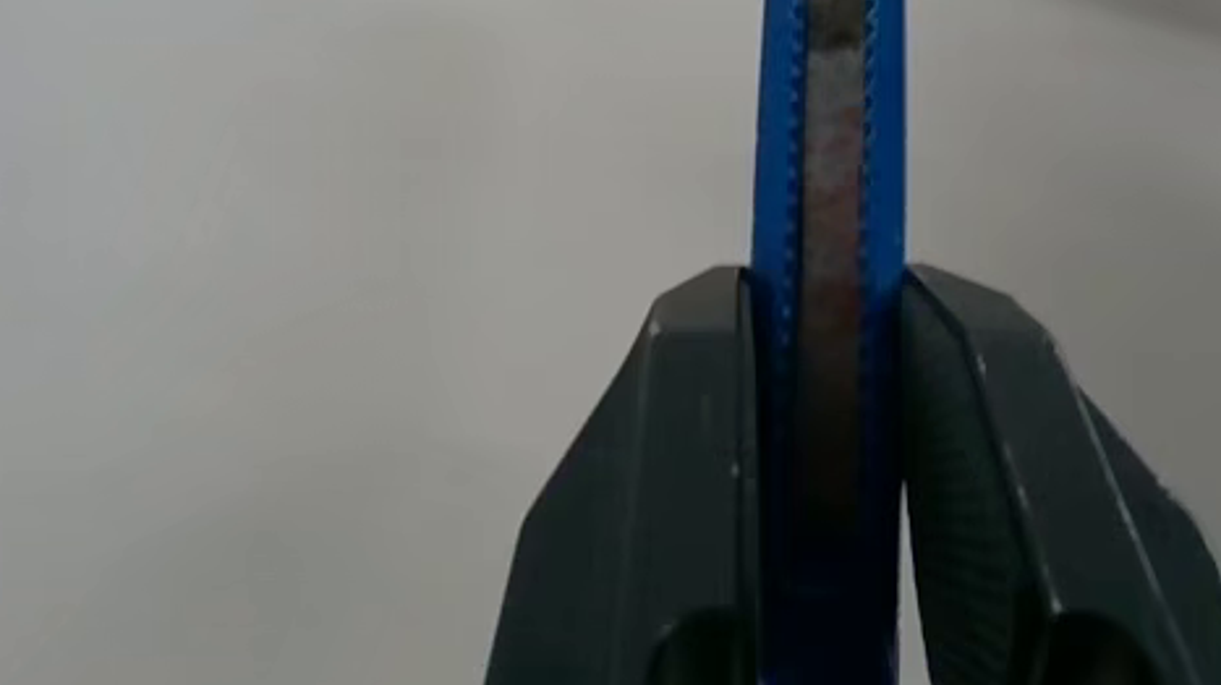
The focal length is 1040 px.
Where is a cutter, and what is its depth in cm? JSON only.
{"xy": [832, 121], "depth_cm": 9.9}
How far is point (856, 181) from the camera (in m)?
0.09
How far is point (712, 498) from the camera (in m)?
0.06
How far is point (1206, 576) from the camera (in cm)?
6.1
